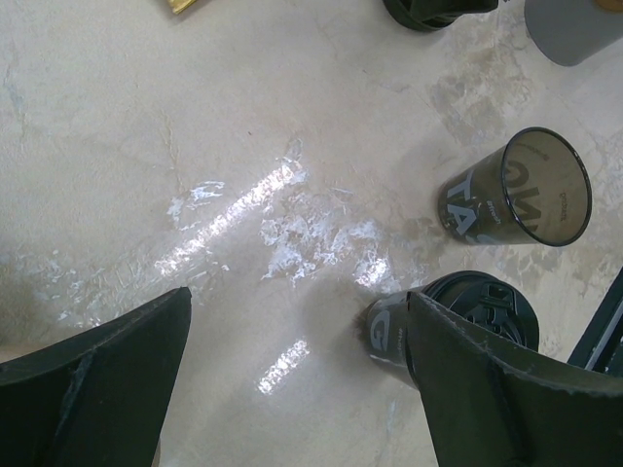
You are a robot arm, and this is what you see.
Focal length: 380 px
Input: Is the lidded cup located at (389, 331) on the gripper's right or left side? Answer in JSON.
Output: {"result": "right"}
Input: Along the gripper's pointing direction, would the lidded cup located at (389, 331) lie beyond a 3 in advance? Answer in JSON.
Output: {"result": false}
